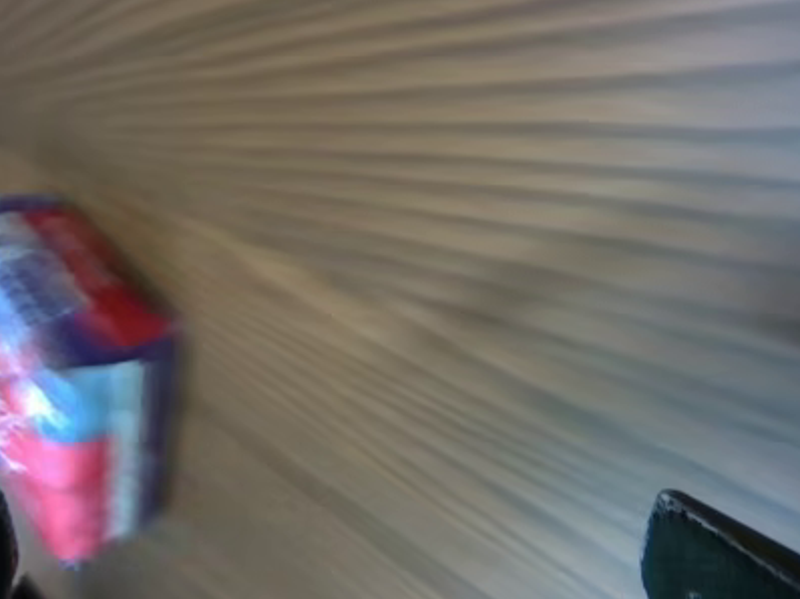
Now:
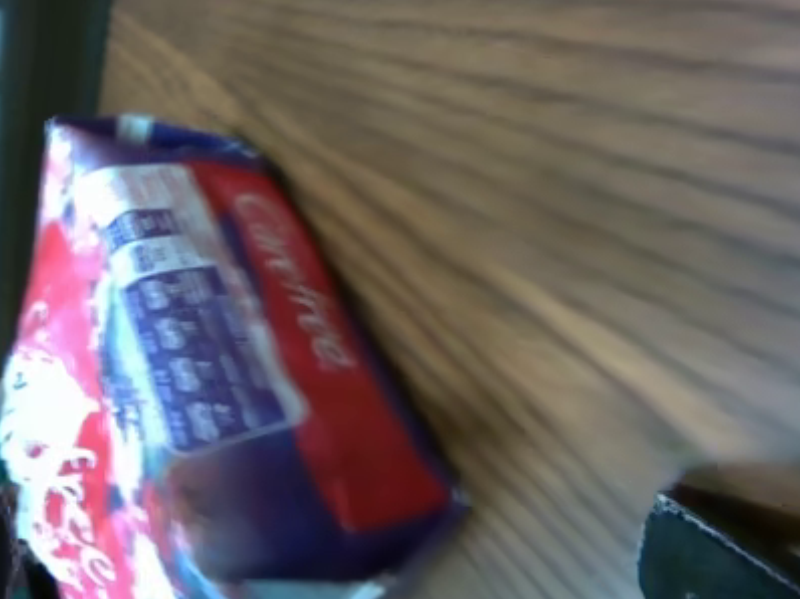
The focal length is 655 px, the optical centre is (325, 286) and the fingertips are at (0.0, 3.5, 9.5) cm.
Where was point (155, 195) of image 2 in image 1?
[0, 227]
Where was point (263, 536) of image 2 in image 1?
[78, 353]
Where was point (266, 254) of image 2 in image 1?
[67, 243]
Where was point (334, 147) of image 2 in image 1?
[109, 189]
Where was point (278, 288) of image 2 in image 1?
[75, 256]
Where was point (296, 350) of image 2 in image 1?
[85, 280]
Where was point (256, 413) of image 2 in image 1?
[68, 307]
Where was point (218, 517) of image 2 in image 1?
[54, 349]
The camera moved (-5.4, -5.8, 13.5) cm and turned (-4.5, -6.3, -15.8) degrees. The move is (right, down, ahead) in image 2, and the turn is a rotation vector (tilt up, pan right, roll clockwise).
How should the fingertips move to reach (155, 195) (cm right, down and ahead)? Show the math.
In image 1: (0, 227)
Lens distortion: small
Without the rotation = (0, 227) rotated by (4.5, 6.3, 15.8) degrees = (114, 105)
Disparity in y = 105 − 195 = -90 px
Pixels from centre = 105 − 286 = -181 px
Depth = (focal length × move down − pixels from centre × move ahead) / disparity = (655 × (-5.8) − (-181) × 13.5) / (-90) = (-3799 − (-2443.5)) / (-90) = -1355.5 / (-90) = 15.1 cm
Right of the camera = (x − centre x) × depth / focal length = (155 − 325) × 15.1 / 655 = -3.9 cm
Down from the camera = (y − centre y) × depth / focal length = (195 − 286) × 15.1 / 655 = -2.1 cm
Offset = (right, down, depth) − fingertips = (-3.9, -2.1, 15.1) − (0.0, 3.5, 9.5) = (-3.9, -5.6, 5.6) cm
Would the fingertips close on that exact spot? no
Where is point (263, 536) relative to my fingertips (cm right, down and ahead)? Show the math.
In image 1: (78, 353)
Lens distortion: small
Without the rotation = (78, 353) rotated by (4.5, 6.3, 15.8) degrees = (155, 243)
Disparity in y = 243 − 536 = -293 px
Pixels from centre = 243 − 286 = -43 px
Depth = (focal length × move down − pixels from centre × move ahead) / disparity = (655 × (-5.8) − (-43) × 13.5) / (-293) = (-3799 − (-580.5)) / (-293) = -3218.5 / (-293) = 11.0 cm
Right of the camera = (x − centre x) × depth / focal length = (263 − 325) × 11.0 / 655 = -1.0 cm
Down from the camera = (y − centre y) × depth / focal length = (536 − 286) × 11.0 / 655 = 4.2 cm
Offset = (right, down, depth) − fingertips = (-1.0, 4.2, 11.0) − (0.0, 3.5, 9.5) = (-1.0, 0.7, 1.5) cm
Would the fingertips close on that exact spot? maybe
